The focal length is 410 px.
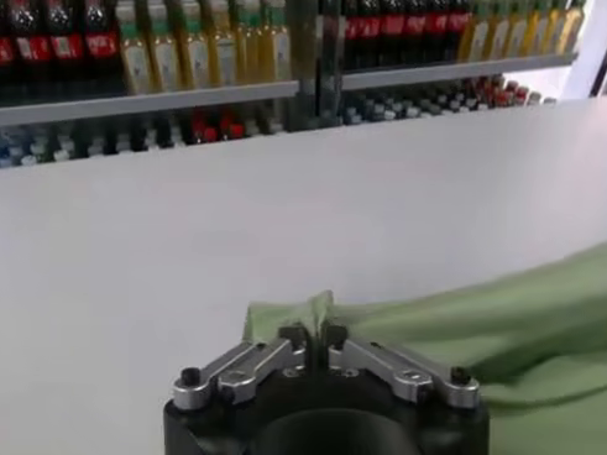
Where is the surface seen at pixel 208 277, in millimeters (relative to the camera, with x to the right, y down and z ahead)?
(-82, 43, 345)

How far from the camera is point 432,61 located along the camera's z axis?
123.9 centimetres

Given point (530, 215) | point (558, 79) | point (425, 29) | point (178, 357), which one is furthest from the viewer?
point (558, 79)

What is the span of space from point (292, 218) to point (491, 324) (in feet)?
0.731

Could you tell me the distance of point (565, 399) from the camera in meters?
0.269

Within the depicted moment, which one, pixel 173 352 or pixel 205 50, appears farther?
pixel 205 50

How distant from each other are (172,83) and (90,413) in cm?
91.5

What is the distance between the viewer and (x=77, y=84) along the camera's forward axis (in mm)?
945

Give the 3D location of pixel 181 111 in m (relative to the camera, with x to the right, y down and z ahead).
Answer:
(-0.362, -0.340, 1.193)

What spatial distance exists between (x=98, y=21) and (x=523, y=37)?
3.990 feet

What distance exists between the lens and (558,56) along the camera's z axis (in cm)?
135.6

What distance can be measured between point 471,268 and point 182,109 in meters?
1.040

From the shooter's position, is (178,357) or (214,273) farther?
(214,273)

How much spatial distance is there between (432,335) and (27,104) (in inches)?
40.08

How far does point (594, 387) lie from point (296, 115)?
1.044 m

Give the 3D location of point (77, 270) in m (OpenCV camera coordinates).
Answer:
(-0.198, 0.037, 0.347)

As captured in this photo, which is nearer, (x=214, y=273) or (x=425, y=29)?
(x=214, y=273)

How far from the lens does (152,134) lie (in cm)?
115.4

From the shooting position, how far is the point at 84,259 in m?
0.360

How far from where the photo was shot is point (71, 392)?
252 millimetres

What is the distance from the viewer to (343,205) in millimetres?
446

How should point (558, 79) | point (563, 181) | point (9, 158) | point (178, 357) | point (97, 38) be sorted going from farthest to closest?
point (558, 79) → point (9, 158) → point (97, 38) → point (563, 181) → point (178, 357)

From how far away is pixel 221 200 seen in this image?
44.9 cm
